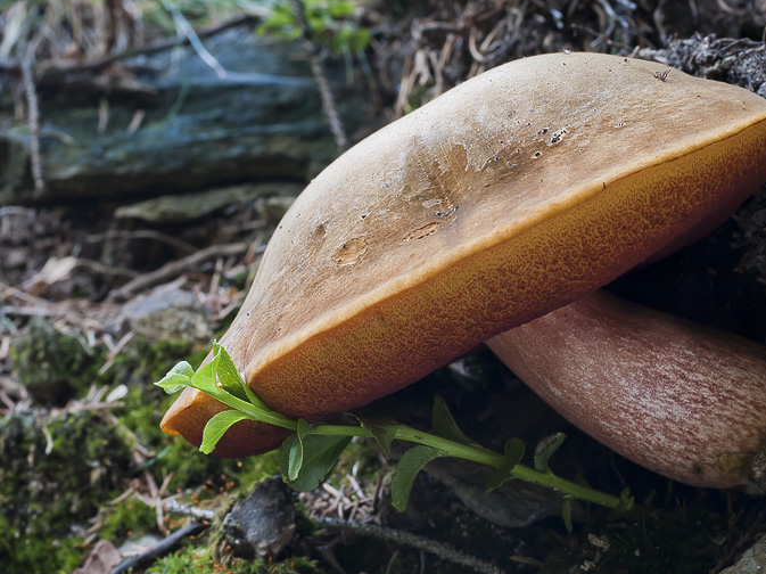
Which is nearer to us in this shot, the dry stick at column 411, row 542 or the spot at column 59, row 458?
dry stick at column 411, row 542

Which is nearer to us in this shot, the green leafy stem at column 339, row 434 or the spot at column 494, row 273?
spot at column 494, row 273

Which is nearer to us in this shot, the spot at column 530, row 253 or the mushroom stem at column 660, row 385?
spot at column 530, row 253

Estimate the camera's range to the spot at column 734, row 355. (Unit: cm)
16.7

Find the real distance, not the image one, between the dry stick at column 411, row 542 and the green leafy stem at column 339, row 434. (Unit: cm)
3.8

